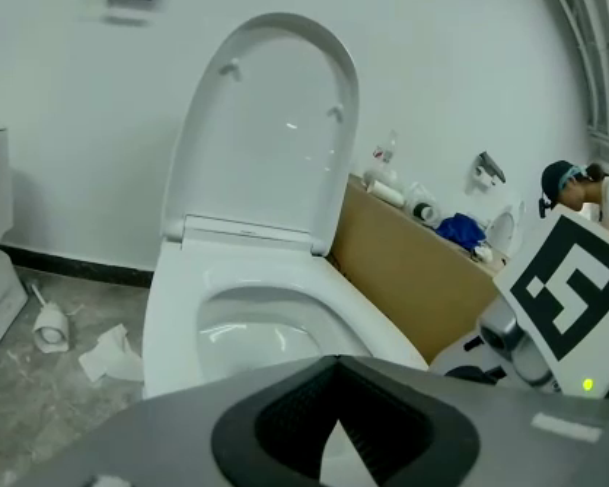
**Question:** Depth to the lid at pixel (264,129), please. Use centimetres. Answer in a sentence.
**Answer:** Seen from the camera, the lid at pixel (264,129) lies at a depth of 44.8 centimetres.

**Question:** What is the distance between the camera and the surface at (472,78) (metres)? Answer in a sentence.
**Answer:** From the viewpoint of this photo, the surface at (472,78) is 0.718 metres away.

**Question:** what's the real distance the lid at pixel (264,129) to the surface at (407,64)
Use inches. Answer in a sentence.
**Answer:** The lid at pixel (264,129) and the surface at (407,64) are 26.7 inches apart.

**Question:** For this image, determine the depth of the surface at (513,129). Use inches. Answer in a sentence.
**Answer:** Seen from the camera, the surface at (513,129) lies at a depth of 35.6 inches.

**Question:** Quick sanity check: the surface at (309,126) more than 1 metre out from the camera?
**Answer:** nope

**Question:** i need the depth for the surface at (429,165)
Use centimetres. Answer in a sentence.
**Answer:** In this image, the depth of the surface at (429,165) is roughly 89.1 centimetres.

